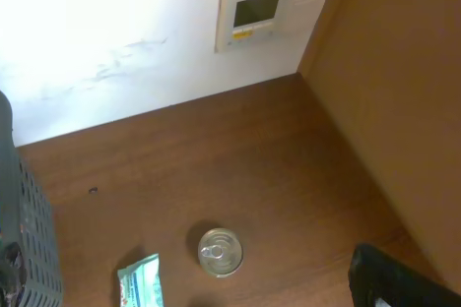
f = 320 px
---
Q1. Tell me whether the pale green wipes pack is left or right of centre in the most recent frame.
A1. Left

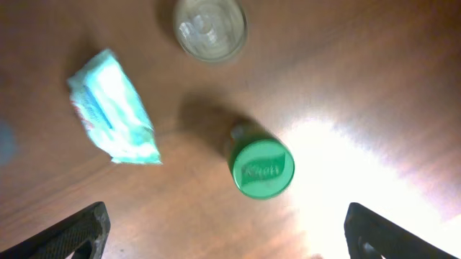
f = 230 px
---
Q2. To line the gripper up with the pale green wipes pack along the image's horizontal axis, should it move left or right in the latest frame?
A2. Left

